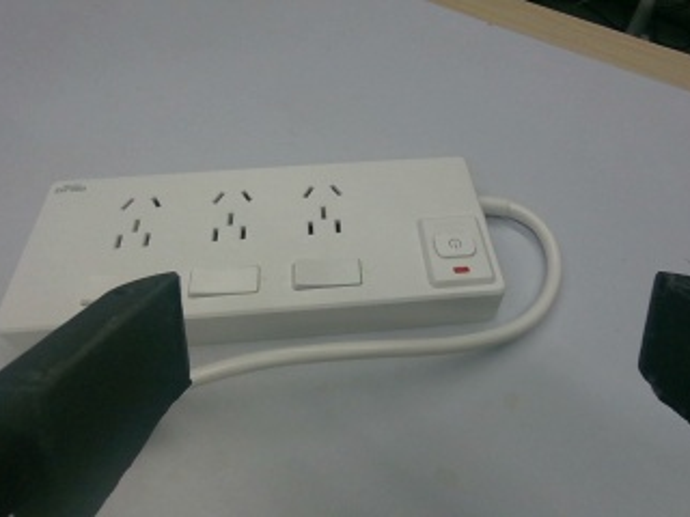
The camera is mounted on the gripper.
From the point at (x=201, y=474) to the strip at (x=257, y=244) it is 9.8 cm.
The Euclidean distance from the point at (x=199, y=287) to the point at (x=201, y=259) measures 1.6 cm.
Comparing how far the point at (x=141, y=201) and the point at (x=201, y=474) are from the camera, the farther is the point at (x=141, y=201).
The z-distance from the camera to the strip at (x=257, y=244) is 21.8 cm.
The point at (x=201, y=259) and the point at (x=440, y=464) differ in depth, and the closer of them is the point at (x=440, y=464).
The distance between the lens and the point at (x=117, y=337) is 7.2 cm.
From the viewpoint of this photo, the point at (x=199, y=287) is 20.3 cm away.
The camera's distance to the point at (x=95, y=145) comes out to 30.1 cm.
